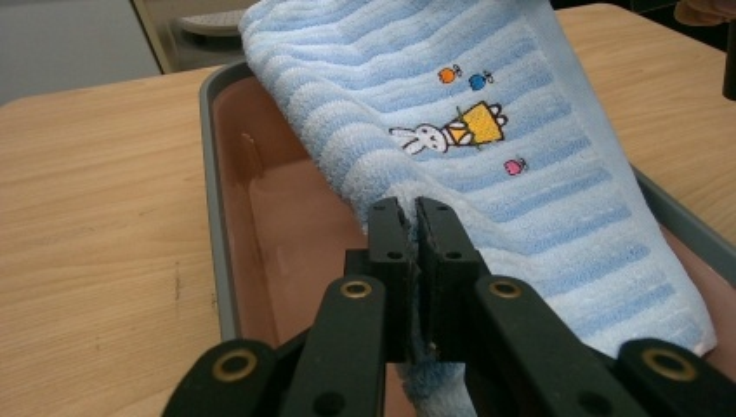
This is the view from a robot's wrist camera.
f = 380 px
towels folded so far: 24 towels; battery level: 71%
Guess how far the towel seen at 486,131 is from the lens. [mm] Format: JSON
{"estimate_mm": 189}
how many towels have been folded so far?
24 towels
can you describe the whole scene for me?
a black gripper is closed on a light blue striped towel embroidered with a white bunny and a few small colorful shapes. the towel hangs over a brownish tray with a grey rim, which sits on a light wood table. there's a grey surface in the background and part of a hand at the top right.
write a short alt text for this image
a black gripper holding a blue striped towel with a bunny on it over a tray.
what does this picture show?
it shows a gripper pinching a blue and white striped towel over a tray on a wooden table.
